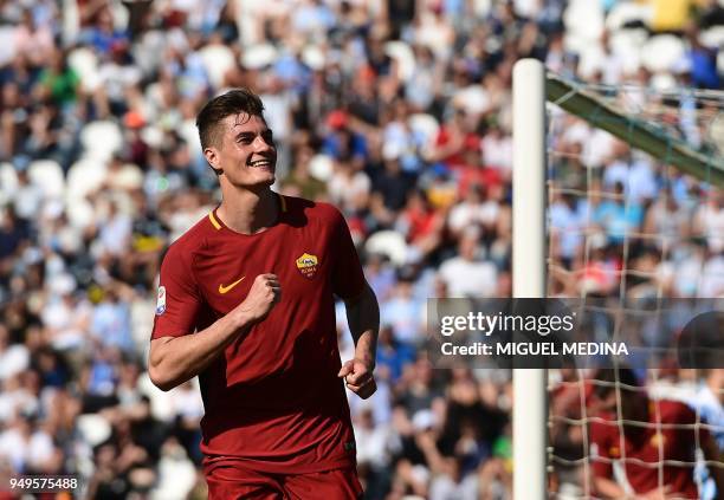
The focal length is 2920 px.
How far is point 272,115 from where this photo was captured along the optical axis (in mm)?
31609

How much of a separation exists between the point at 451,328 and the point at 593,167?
17.9 feet

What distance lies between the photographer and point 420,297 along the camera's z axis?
26.2m

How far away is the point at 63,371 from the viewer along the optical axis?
2708 centimetres

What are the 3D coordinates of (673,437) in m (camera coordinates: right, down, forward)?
(1.64, 0.99, 15.32)

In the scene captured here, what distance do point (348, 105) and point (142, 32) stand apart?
4.24 meters

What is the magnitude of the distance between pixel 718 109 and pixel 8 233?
1537 cm

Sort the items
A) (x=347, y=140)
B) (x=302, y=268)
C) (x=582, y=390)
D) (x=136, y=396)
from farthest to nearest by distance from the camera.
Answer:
(x=347, y=140)
(x=136, y=396)
(x=582, y=390)
(x=302, y=268)

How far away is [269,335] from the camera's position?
413 inches

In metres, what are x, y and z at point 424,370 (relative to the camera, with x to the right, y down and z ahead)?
(0.52, 1.01, 24.53)

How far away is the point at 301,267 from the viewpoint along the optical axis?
1065cm

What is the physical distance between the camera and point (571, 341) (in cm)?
1508

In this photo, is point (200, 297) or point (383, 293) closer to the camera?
point (200, 297)

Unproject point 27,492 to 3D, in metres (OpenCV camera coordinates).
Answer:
(-2.60, 1.89, 22.75)

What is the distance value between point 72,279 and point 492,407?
21.8 ft

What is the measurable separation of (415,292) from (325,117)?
5578 millimetres

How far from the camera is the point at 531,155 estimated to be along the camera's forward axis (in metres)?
13.4

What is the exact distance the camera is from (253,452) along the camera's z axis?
10.5 m

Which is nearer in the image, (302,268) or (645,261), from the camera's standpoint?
(302,268)

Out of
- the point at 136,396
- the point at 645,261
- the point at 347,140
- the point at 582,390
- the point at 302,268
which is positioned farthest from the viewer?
the point at 347,140

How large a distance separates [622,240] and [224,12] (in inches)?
499

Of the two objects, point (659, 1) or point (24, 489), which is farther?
point (659, 1)

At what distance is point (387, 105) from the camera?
3109 centimetres
